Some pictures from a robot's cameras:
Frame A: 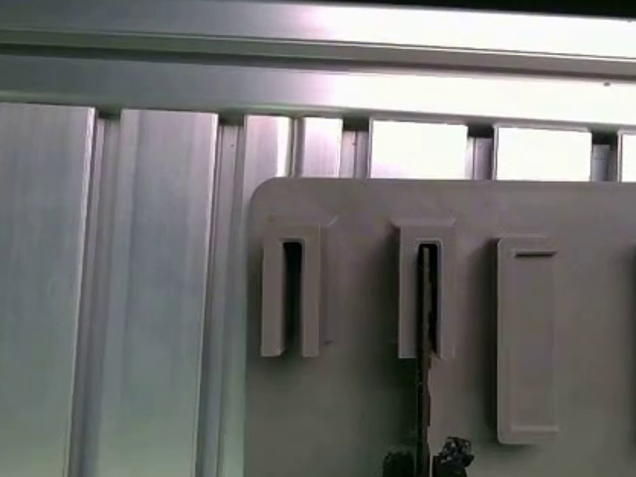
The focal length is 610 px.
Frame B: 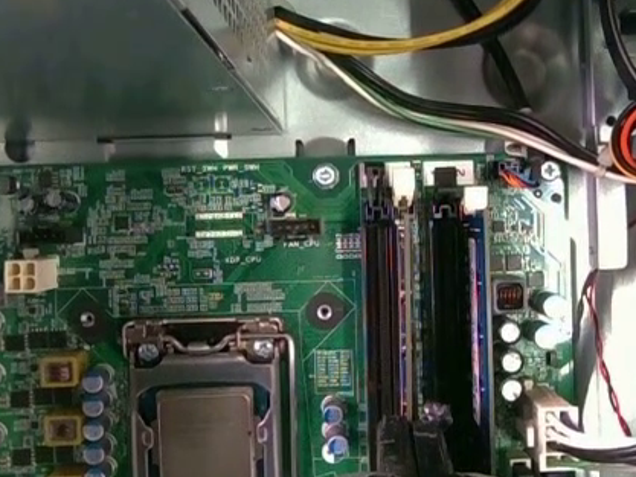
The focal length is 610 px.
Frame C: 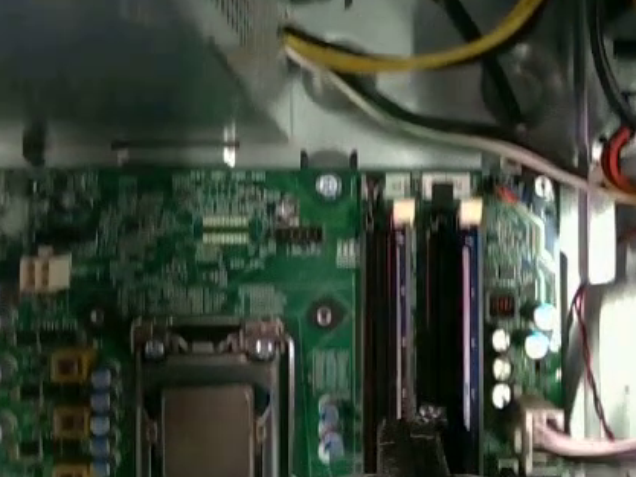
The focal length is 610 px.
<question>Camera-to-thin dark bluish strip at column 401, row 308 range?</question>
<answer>I'd estimate 19.4 cm.</answer>
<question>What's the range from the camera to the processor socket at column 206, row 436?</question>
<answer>It's roughly 20.1 cm from the lens.</answer>
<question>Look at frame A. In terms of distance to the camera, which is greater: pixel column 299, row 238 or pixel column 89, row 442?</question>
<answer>Pixel column 89, row 442 is the farther one.</answer>
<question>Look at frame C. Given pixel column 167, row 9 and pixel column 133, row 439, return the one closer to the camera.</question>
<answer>Pixel column 167, row 9, I think.</answer>
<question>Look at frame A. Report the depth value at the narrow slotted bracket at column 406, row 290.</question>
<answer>It's about 16.0 cm away.</answer>
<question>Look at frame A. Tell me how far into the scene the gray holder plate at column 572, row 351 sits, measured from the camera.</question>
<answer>It's about 17.8 cm away.</answer>
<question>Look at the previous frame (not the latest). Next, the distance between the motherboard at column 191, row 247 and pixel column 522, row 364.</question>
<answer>Roughly 11.0 cm.</answer>
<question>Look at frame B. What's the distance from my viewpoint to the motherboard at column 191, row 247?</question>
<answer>About 19.7 cm from the camera.</answer>
